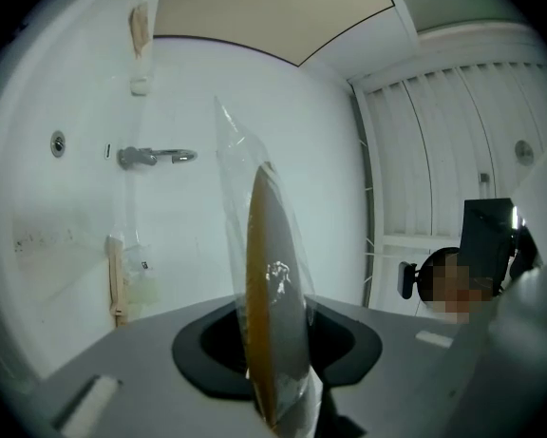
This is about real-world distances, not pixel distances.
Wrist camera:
Straight-line distance, the spot at [393, 169] to the spot at [163, 212]: 75.9in.
Of the spot at [393, 169] and the spot at [273, 136], the one sitting further away is the spot at [393, 169].
In the real scene, the spot at [273, 136] and the spot at [174, 129] are separated by 19.2in, point to point.
